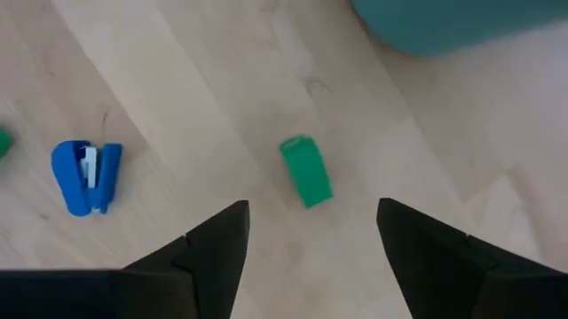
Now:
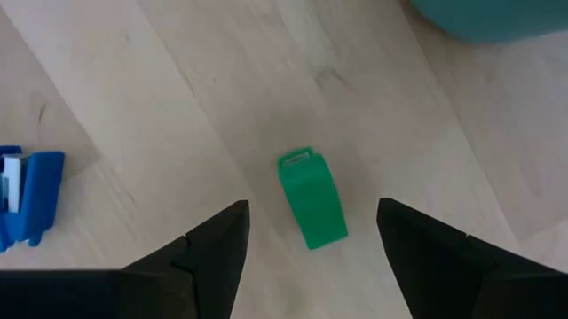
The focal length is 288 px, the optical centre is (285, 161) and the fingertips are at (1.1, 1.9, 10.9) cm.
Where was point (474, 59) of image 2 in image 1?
[420, 69]
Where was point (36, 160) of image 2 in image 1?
[108, 150]
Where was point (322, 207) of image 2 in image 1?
[314, 174]
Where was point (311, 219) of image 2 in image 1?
[306, 183]
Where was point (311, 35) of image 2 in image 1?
[299, 53]
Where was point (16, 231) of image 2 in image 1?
[94, 202]
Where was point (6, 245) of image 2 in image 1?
[88, 212]
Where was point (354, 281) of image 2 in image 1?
[340, 232]
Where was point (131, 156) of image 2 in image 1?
[171, 146]
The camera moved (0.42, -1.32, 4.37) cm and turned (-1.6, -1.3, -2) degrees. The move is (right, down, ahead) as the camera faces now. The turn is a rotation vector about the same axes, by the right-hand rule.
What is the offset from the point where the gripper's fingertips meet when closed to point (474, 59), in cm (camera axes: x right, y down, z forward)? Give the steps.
In image 1: (420, 69)
Lens distortion: small
With the camera's turn undone = (420, 69) rotated by (1.6, 1.3, 2) degrees = (433, 64)
Disparity in x = 433 - 474 = -41 px
Pixels from centre = 433 - 285 = 148 px
Depth = (focal length * move right - pixels from centre * move ahead) / disparity = (288 * 0.42 - 148 * 4.37) / (-41) = (120.96 - 646.76) / (-41) = -525.8 / (-41) = 12.8 cm
Right of the camera = (x - centre x) * depth / focal length = (474 - 285) * 12.8 / 288 = 8.4 cm
Down from the camera = (y - centre y) * depth / focal length = (59 - 161) * 12.8 / 288 = -4.5 cm
Offset = (right, down, depth) - fingertips = (8.4, -4.5, 12.8) - (1.1, 1.9, 10.9) = (7.3, -6.4, 1.9) cm
Would the fingertips close on that exact spot? no
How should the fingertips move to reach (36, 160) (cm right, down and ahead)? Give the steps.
In image 1: (108, 150)
Lens distortion: small
With the camera's turn undone = (108, 150) rotated by (1.6, 1.3, 2) degrees = (117, 136)
Disparity in x = 117 - 36 = 81 px
Pixels from centre = 117 - 285 = -168 px
Depth = (focal length * move right - pixels from centre * move ahead) / disparity = (288 * 0.42 - (-168) * 4.37) / 81 = (120.96 - (-734.16)) / 81 = 855.12 / 81 = 10.6 cm
Right of the camera = (x - centre x) * depth / focal length = (36 - 285) * 10.6 / 288 = -9.2 cm
Down from the camera = (y - centre y) * depth / focal length = (160 - 161) * 10.6 / 288 = 0.0 cm
Offset = (right, down, depth) - fingertips = (-9.2, 0.0, 10.6) - (1.1, 1.9, 10.9) = (-10.3, -1.9, -0.3) cm
Would the fingertips close on that exact spot? no
